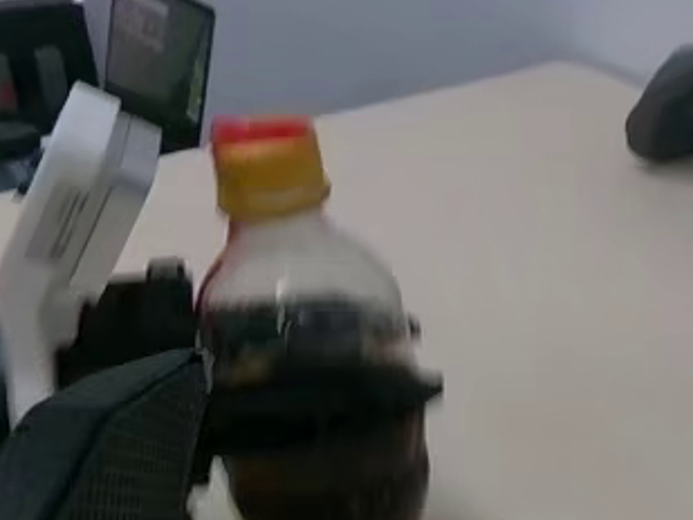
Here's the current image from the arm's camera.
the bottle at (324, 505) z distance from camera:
25 centimeters
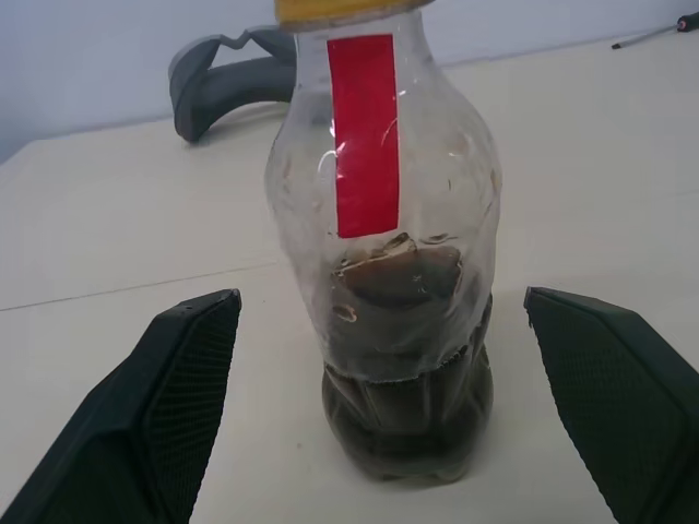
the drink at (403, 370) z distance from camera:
11 centimeters
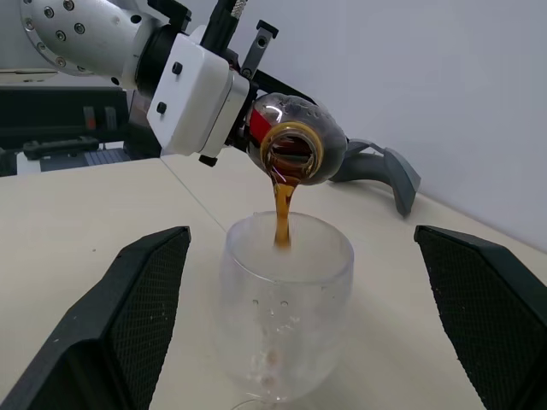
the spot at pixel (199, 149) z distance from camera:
17 centimeters
